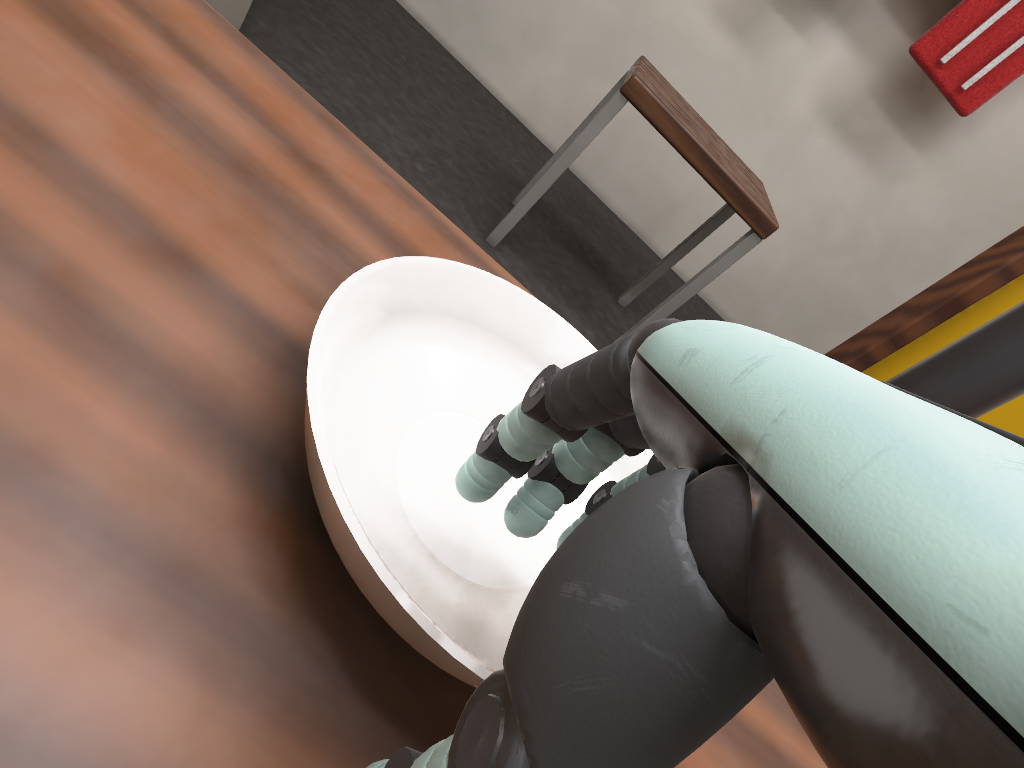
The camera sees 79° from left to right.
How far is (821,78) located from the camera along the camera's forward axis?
2.633 meters

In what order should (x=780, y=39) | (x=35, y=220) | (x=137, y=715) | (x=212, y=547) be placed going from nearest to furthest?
1. (x=137, y=715)
2. (x=212, y=547)
3. (x=35, y=220)
4. (x=780, y=39)

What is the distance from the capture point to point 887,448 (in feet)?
0.206

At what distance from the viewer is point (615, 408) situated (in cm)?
14.1

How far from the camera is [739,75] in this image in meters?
2.691

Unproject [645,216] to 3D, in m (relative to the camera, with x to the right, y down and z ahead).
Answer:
(0.662, -0.831, 3.106)

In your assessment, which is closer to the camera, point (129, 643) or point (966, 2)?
point (129, 643)

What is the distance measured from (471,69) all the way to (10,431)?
122.94 inches

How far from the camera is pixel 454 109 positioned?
2520 mm

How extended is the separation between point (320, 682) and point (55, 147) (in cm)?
20.3

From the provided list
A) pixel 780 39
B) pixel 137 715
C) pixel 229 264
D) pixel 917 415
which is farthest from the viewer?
pixel 780 39

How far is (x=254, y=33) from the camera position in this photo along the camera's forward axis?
1.829m

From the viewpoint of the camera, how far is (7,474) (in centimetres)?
15.4

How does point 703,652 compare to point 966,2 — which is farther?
point 966,2

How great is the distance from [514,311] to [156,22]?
0.222 m

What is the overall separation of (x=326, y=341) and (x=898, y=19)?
3118 millimetres

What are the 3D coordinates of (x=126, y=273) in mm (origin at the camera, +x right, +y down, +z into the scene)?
(-129, -37, 209)

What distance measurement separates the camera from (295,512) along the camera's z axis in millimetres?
199

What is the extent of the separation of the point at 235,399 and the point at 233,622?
74mm

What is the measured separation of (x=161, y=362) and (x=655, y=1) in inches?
117.15

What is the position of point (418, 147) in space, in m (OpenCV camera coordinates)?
(-0.314, -0.795, 2.105)

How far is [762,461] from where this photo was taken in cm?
7.3

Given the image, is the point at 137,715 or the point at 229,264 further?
the point at 229,264
